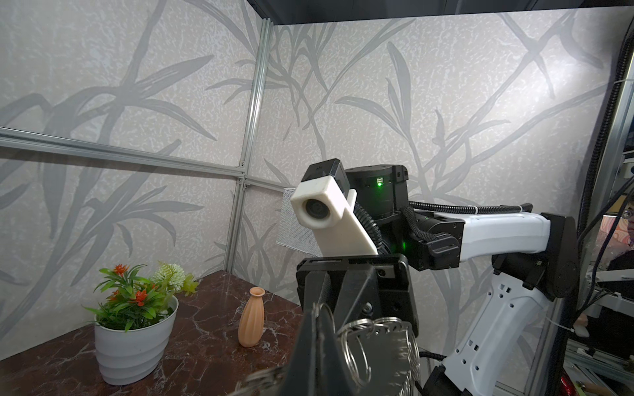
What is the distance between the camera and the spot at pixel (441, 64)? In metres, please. 0.668 m, roughly.
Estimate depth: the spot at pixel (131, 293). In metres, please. Approximately 0.389 m.
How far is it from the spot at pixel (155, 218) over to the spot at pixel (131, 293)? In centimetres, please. ~31.3 cm
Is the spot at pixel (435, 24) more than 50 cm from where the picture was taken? Yes.
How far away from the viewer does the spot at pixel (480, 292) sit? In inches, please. I'd estimate 24.9 in.
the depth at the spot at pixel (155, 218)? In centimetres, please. Depth: 64.8 cm.
